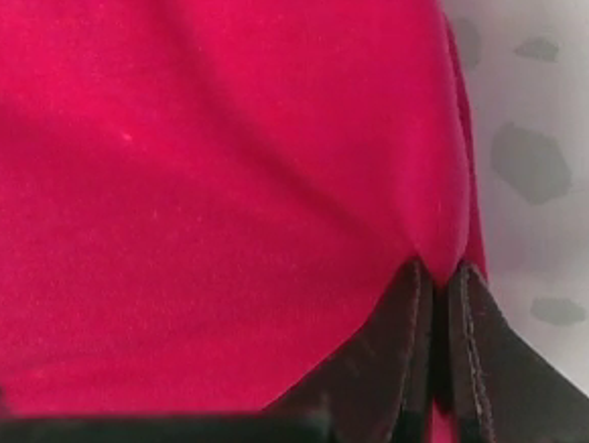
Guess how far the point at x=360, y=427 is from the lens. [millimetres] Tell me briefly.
The distance from the camera to the point at x=360, y=427 is 78 millimetres.
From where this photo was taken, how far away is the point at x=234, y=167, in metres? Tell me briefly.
In this image, the depth of the point at x=234, y=167 is roughly 0.16 metres.
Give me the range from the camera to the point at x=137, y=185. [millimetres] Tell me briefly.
The distance from the camera to the point at x=137, y=185 is 168 millimetres.
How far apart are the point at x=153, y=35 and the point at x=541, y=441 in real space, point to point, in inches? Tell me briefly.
A string stretched from the point at x=153, y=35 to the point at x=541, y=441 would measure 4 inches.
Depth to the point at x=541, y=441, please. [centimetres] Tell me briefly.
The distance from the camera to the point at x=541, y=441 is 7 centimetres.
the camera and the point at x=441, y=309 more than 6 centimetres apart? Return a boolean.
true
